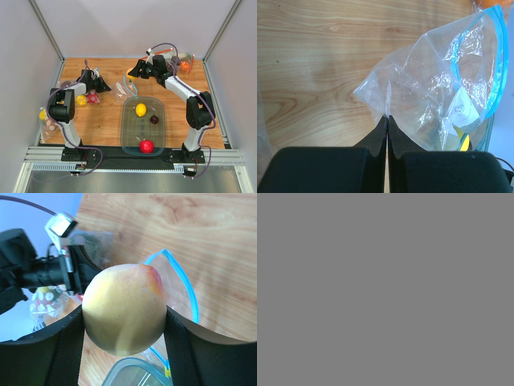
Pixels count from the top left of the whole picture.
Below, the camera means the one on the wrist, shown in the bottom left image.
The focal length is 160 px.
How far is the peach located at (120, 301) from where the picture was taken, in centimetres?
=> Around 10.9 cm.
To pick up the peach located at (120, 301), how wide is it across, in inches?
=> Around 2.6 in.
